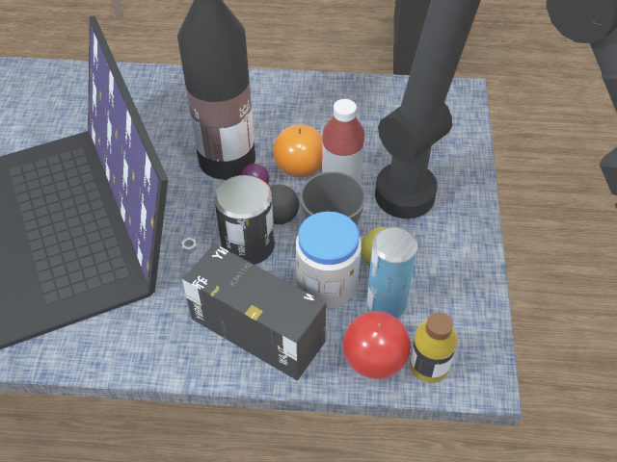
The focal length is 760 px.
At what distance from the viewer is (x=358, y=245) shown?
3.073ft

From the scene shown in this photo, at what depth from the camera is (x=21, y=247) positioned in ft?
3.440

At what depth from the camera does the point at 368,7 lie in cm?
285.4

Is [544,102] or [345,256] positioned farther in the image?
[544,102]

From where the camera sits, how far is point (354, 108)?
1.007 meters

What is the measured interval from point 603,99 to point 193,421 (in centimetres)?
170.0

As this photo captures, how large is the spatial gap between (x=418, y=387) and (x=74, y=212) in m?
0.541

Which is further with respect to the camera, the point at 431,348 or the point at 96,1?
the point at 96,1

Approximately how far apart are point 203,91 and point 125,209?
19.4 centimetres

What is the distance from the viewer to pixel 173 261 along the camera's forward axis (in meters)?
1.048

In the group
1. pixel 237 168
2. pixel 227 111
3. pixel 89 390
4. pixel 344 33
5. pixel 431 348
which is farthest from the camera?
pixel 344 33

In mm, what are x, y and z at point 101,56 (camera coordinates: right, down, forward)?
(-277, -235, 1020)

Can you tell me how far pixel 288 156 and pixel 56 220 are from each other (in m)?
0.342

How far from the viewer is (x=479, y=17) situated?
2.812 metres

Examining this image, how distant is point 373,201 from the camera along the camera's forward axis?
1114 mm

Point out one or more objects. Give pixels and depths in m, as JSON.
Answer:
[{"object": "bottle", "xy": [343, 141], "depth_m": 1.025}, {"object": "ball", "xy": [283, 204], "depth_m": 1.047}]

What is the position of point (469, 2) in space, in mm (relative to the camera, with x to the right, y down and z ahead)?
(170, -241, 801)

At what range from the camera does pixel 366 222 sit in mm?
1090
